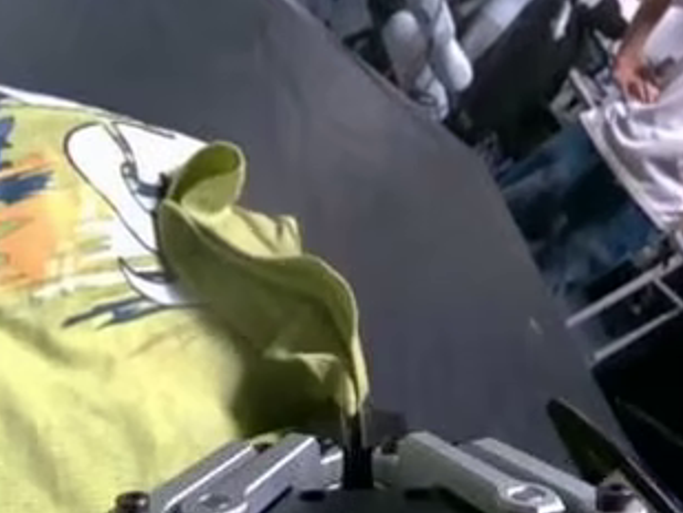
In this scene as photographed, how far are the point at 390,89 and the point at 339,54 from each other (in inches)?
2.90

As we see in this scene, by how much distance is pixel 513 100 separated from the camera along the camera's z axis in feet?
10.79

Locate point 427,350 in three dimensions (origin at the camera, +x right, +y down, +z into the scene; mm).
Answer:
(51, 55, 430)

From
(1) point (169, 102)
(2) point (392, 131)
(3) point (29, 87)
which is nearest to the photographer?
(3) point (29, 87)

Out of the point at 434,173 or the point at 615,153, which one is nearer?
the point at 434,173

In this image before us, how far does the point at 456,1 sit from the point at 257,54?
1.66 metres

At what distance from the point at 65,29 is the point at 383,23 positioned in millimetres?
1877

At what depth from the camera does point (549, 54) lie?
9.970 ft

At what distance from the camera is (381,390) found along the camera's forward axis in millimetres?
366

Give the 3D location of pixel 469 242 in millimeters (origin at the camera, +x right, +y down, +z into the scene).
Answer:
(105, -12, 603)

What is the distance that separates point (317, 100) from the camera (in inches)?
19.89

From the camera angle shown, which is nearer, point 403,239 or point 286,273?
point 286,273

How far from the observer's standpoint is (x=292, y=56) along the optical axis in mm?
511

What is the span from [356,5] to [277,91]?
371.6cm

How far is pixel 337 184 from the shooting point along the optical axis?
17.83 inches

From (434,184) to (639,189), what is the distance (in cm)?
125.8

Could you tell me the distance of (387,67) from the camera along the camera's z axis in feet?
6.93

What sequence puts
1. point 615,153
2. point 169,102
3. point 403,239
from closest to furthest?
point 169,102
point 403,239
point 615,153

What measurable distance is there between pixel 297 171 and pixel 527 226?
1492 mm

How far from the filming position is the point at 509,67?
3.00m

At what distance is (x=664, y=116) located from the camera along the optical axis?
1686 millimetres

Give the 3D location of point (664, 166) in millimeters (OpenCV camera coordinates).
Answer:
(748, -208, 1696)

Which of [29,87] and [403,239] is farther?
[403,239]
